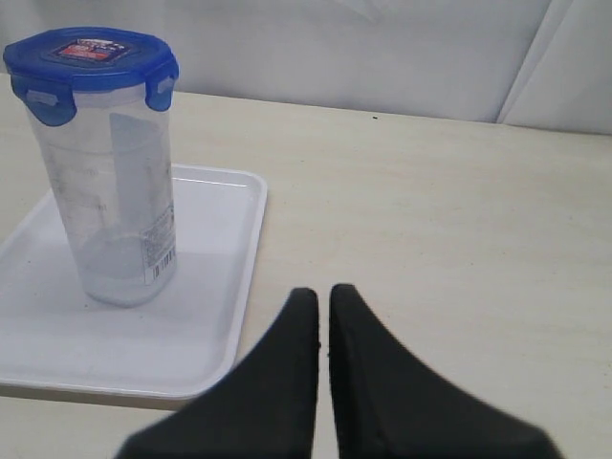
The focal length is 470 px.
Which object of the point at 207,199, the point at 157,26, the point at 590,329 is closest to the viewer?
the point at 590,329

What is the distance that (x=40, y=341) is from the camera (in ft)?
1.045

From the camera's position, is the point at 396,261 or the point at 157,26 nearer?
the point at 396,261

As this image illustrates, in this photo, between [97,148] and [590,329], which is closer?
[97,148]

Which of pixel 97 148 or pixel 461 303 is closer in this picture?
pixel 97 148

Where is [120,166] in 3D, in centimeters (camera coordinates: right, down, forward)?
(-10.5, -2.6, 26.9)

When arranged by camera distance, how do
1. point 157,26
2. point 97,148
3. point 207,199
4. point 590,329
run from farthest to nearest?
point 157,26
point 207,199
point 590,329
point 97,148

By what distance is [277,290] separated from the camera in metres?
0.376

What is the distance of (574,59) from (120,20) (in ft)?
1.923

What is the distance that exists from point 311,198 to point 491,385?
24.1 centimetres

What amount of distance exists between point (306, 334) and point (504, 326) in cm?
33.2

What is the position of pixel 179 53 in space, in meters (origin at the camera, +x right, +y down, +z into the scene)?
(-0.169, -0.214, 0.636)

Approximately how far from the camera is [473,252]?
44.6 centimetres

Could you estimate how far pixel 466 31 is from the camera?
0.601m

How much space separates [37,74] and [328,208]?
296mm

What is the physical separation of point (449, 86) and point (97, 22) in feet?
1.554

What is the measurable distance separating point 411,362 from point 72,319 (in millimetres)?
319

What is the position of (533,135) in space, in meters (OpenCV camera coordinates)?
(0.324, -0.110, 0.677)

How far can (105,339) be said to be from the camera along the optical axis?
12.79 inches

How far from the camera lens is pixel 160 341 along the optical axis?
32.9 centimetres

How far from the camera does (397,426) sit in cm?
5.7

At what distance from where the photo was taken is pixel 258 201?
46.3 centimetres

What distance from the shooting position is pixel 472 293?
40.2 cm
